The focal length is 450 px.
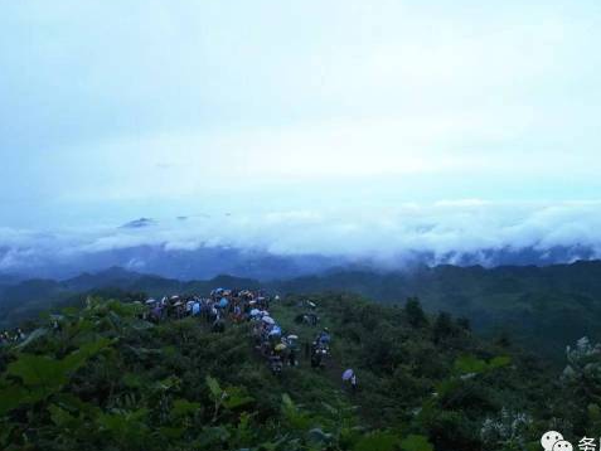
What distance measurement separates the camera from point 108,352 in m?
2.82

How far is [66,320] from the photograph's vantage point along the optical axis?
9.87ft

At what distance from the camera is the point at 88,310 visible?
287cm

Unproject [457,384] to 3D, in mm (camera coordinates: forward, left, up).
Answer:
(2527, -864, -884)

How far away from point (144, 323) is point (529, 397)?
16142 mm

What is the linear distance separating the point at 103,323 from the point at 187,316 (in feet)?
50.6

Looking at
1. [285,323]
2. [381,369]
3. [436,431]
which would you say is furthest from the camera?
[285,323]

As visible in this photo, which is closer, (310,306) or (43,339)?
(43,339)

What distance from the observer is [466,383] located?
8.78ft

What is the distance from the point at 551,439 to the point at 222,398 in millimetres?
2296

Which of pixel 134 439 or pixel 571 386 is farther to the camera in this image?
pixel 571 386

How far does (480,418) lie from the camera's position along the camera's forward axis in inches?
406

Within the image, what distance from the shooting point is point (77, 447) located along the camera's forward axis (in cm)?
227

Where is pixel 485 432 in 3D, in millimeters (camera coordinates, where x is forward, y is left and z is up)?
(8299, -3321, -3749)

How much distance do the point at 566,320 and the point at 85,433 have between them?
276 feet

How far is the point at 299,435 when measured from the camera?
9.75 ft

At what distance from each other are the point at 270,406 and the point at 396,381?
8.46 metres

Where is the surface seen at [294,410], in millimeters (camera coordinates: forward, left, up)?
(2987, 46, -1227)

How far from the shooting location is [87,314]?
9.28 ft

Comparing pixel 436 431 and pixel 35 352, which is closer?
pixel 35 352

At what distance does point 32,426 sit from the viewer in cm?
204

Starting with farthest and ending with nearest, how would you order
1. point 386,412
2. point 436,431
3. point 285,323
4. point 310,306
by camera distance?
point 310,306
point 285,323
point 386,412
point 436,431

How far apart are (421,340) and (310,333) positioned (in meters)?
5.48
